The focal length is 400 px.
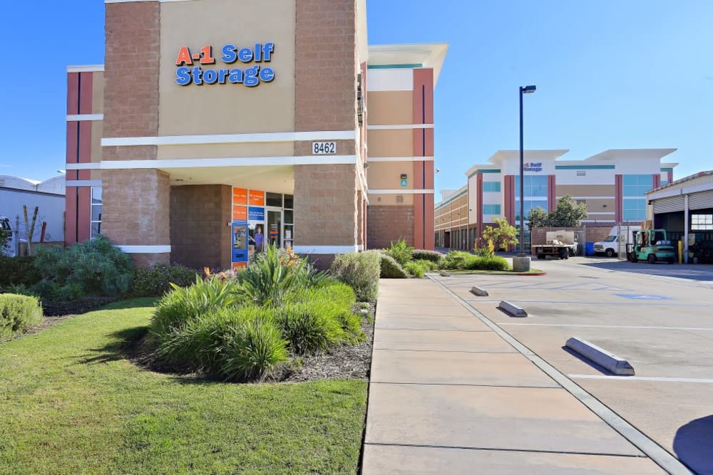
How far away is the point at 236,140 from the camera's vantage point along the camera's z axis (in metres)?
13.0

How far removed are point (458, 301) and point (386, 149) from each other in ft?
64.3

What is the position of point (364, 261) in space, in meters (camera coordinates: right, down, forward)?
(0.22, 0.64, 10.83)

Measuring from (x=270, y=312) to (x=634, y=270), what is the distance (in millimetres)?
25820

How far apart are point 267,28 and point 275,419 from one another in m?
12.8

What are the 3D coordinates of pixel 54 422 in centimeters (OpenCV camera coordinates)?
(-275, 169, 360)

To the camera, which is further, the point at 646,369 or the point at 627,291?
the point at 627,291

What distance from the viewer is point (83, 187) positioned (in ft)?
73.8

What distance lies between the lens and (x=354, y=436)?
11.1 feet

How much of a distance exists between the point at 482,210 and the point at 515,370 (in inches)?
2487

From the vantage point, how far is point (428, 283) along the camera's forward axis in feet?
50.0

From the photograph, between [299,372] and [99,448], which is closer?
[99,448]

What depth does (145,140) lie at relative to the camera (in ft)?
42.8

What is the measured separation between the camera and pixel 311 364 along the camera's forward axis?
530 cm

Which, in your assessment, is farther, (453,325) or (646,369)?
(453,325)

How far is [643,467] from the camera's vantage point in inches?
118

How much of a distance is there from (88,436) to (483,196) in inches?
2644

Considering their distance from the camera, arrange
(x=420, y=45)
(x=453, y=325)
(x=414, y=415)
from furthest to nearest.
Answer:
1. (x=420, y=45)
2. (x=453, y=325)
3. (x=414, y=415)

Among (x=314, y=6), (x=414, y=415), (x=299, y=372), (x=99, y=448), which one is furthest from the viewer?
(x=314, y=6)

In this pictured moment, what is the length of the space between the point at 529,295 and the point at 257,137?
10.1 meters

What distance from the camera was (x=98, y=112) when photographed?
22531 millimetres

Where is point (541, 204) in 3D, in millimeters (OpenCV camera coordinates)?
(30067, -5446, 64312)

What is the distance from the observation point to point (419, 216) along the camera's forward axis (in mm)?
27938
